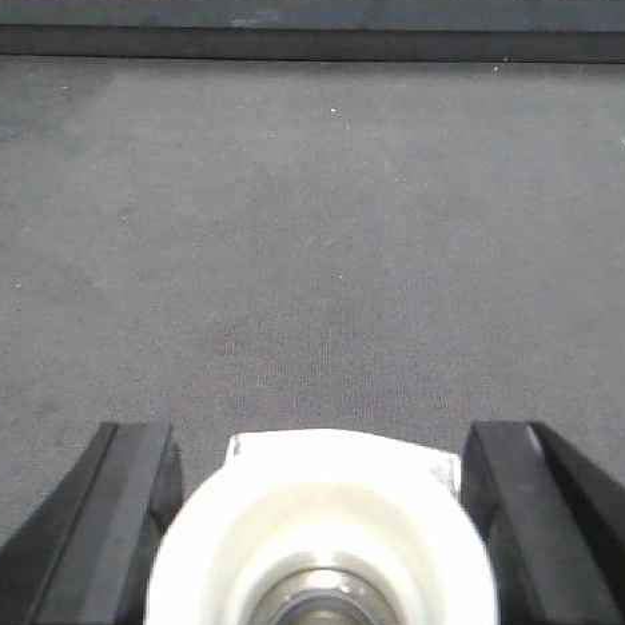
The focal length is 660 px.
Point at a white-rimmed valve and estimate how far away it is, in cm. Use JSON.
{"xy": [321, 538], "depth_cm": 9.9}
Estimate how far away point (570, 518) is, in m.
0.085
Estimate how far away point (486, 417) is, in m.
0.435
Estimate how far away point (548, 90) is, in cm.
75.2
